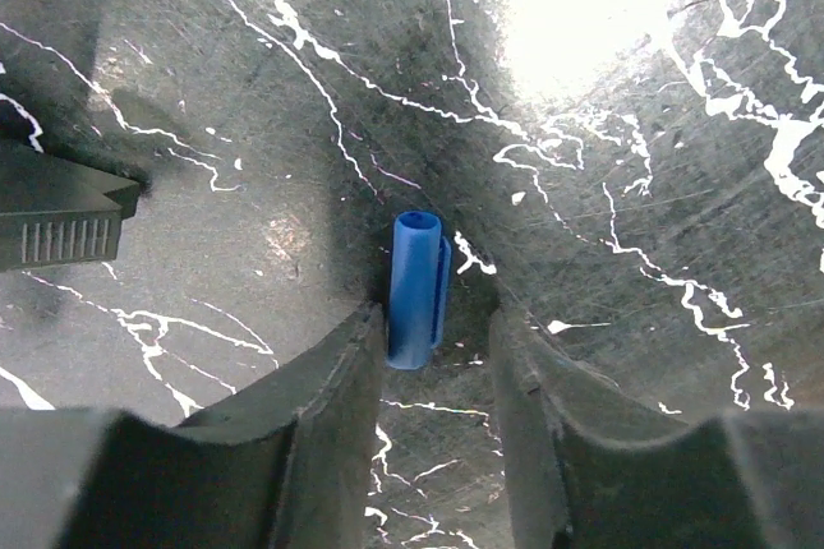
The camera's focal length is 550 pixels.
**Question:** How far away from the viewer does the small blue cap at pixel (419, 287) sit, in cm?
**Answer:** 13.6 cm

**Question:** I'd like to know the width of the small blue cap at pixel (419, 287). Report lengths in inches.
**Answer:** 0.6 in

